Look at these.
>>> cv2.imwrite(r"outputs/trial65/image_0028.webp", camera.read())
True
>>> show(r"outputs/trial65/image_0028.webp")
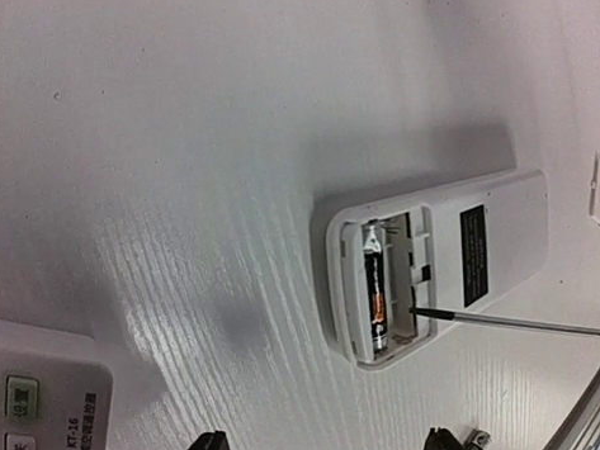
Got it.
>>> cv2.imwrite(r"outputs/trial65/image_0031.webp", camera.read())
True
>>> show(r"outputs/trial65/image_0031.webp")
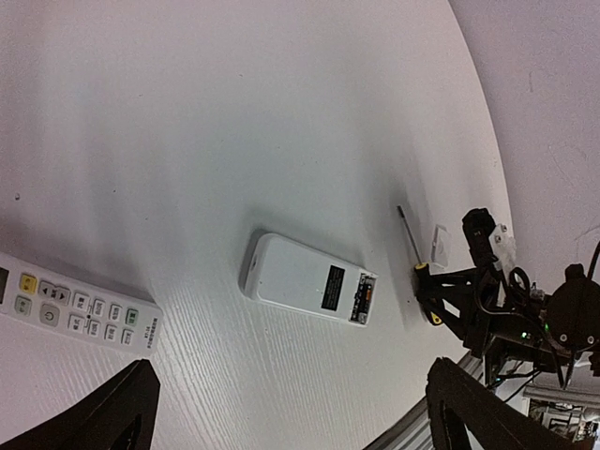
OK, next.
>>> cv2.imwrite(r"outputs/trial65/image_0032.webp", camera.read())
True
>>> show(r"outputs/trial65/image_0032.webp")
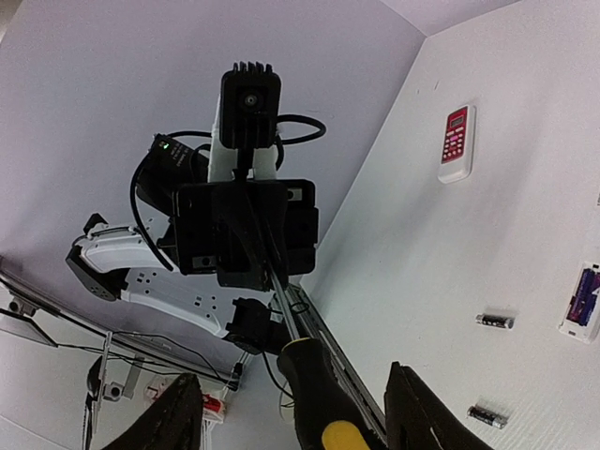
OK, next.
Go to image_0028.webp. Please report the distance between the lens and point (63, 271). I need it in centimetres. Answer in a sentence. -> The camera sees point (63, 271) at a depth of 9.4 centimeters.
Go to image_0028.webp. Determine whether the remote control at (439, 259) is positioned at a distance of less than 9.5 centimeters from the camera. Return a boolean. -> False
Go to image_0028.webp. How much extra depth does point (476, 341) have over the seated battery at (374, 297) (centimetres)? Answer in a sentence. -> Relative to the seated battery at (374, 297), point (476, 341) is further back by 6.3 centimeters.
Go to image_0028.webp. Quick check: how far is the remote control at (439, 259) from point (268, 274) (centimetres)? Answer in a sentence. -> Taking depth into account, the remote control at (439, 259) and point (268, 274) are 6.0 centimeters apart.
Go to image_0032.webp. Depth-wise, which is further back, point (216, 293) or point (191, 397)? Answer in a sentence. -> Given point (216, 293) and point (191, 397), the farther one from the lens is point (216, 293).
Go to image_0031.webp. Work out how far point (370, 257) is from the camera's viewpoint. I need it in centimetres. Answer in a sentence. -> The camera sees point (370, 257) at a depth of 31.9 centimeters.
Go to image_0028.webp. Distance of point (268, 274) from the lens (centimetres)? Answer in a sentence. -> Point (268, 274) has a depth from the camera of 12.6 centimeters.
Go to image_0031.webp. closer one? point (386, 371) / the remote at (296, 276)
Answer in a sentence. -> When point (386, 371) and the remote at (296, 276) are compared by distance to the camera, the closer is the remote at (296, 276).
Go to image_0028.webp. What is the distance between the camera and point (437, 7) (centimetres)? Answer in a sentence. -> The z-distance from the camera to point (437, 7) is 16.1 centimeters.
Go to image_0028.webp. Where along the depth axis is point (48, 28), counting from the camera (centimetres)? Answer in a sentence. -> Seen from the camera, point (48, 28) lies at a depth of 8.6 centimeters.
